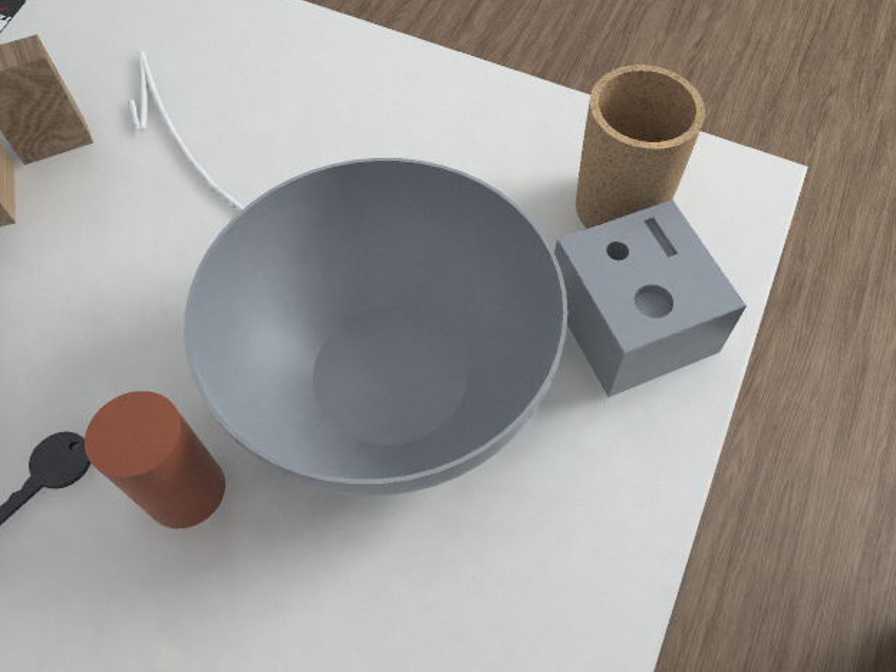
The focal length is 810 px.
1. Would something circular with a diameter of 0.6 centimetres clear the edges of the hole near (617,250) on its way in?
Yes.
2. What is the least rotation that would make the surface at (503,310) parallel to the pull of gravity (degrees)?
43
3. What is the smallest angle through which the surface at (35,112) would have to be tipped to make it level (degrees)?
90
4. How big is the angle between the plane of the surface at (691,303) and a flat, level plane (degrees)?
0
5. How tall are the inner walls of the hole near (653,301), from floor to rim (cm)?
0.6
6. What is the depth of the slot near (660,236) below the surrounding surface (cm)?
0.4
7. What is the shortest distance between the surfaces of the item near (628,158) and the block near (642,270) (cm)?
0.7
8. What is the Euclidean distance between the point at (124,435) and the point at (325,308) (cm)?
11.9
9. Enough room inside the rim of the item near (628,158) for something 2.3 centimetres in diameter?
Yes.
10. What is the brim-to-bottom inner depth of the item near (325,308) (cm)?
6.3
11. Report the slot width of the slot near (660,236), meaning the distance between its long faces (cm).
0.5
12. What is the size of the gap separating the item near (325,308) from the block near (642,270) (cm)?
1.6
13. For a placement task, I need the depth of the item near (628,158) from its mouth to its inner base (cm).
7.1
